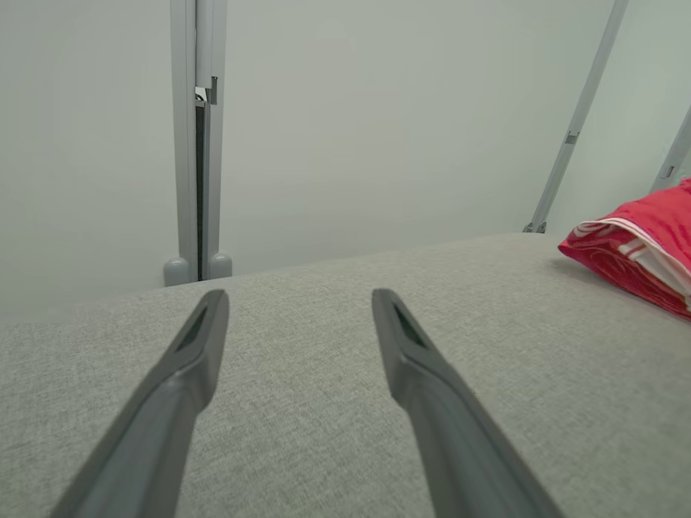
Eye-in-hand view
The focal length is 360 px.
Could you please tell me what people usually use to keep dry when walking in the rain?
An umbrella or a raincoat
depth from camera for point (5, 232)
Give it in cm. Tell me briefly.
Measured from the camera, point (5, 232) is 40.0 cm away.
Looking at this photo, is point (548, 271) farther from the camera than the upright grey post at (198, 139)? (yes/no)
No.
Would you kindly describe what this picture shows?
Two grey gripper fingers reach over a grey textured surface, with pale panels and metal posts behind and a bundle of fabric off to the right.
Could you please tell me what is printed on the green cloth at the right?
The cloth is red and white, not green.
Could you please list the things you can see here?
Gripper fingers, grey surface, pale panels, metal posts, folded fabric
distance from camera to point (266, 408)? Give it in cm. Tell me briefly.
The estimated depth of point (266, 408) from the camera is 16.1 cm.
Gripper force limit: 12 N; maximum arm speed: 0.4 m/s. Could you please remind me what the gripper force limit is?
The gripper force limit is 12 N.
